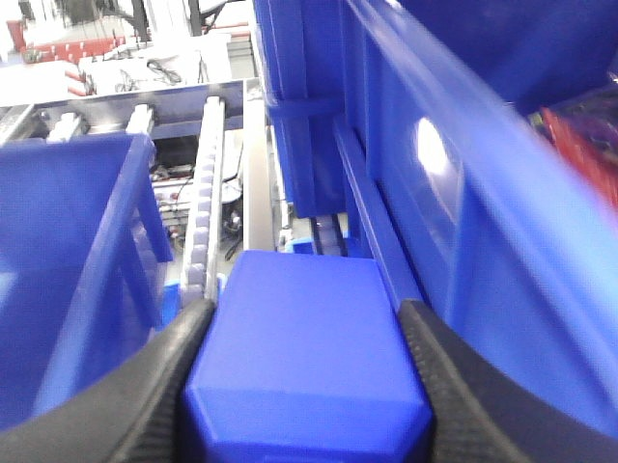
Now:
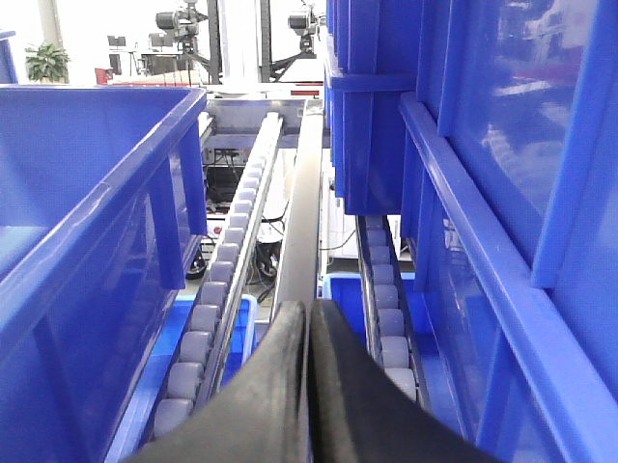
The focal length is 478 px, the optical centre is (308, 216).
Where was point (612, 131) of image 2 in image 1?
[477, 284]
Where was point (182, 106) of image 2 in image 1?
[130, 164]
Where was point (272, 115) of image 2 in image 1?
[213, 100]
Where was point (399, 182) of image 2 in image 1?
[341, 187]
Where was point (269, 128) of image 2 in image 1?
[212, 116]
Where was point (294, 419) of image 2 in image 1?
on the gripper
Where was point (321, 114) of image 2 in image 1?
[261, 98]
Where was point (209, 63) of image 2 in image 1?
[133, 17]
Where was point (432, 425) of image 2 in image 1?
on the gripper
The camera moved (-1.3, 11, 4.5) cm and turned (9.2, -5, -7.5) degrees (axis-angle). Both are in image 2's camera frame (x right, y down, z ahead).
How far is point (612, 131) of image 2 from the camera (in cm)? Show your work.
Match in image 1: (477, 284)
Lens distortion: small
Without the rotation = (477, 284) rotated by (-9.2, 5, 7.5) degrees = (517, 395)
Parallax in y = 395 - 131 = 264 px
Pixels from centre = 395 - 216 = 179 px
Depth = (focal length * move down - pixels from centre * move ahead) / parallax = (478 * 11 - 179 * 4.5) / 264 = (5258 - 805.5) / 264 = 4452.5 / 264 = 16.9 cm
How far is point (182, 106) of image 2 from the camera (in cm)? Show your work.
Match in image 1: (130, 164)
Lens distortion: small
Without the rotation = (130, 164) rotated by (-9.2, 5, 7.5) degrees = (180, 222)
Parallax in y = 222 - 106 = 116 px
Pixels from centre = 222 - 216 = 6 px
Depth = (focal length * move down - pixels from centre * move ahead) / parallax = (478 * 11 - 6 * 4.5) / 116 = (5258 - 27) / 116 = 5231 / 116 = 45.1 cm
